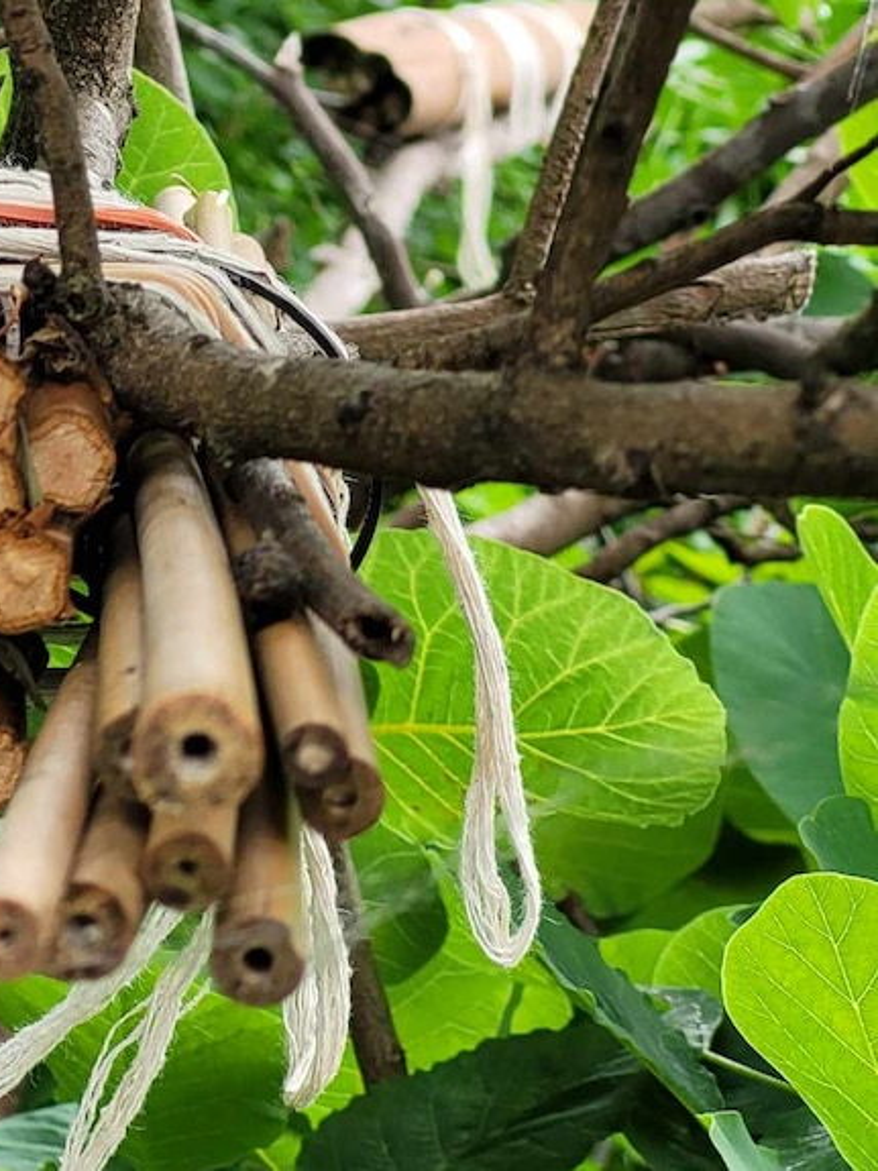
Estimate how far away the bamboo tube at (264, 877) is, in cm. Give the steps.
Opposite edges: (269, 776), (256, 1007)
True size ≈ 2.2 cm
Size in the image = sqrt((269 - 256)^2 + (1007 - 776)^2) = 231 px
Focal length ≈ 4960 px
Depth = focal length * true size / size in the image = 4960 * 2.2 / 231 = 47.2 cm
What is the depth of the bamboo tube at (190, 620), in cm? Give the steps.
Opposite edges: (183, 440), (183, 805)
True size ≈ 3.4 cm
Size in the image = 805 - 440 = 365 px
Depth = focal length * true size / size in the image = 4960 * 3.4 / 365 = 46.2 cm
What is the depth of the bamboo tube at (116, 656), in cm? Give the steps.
Opposite edges: (119, 516), (119, 794)
True size ≈ 2.7 cm
Size in the image = 794 - 516 = 278 px
Depth = focal length * true size / size in the image = 4960 * 2.7 / 278 = 48.2 cm
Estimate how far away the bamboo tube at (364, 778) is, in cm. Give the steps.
Opposite edges: (339, 639), (329, 839)
True size ≈ 1.9 cm
Size in the image = sqrt((339 - 329)^2 + (839 - 639)^2) = 200 px
Depth = focal length * true size / size in the image = 4960 * 1.9 / 200 = 47.1 cm
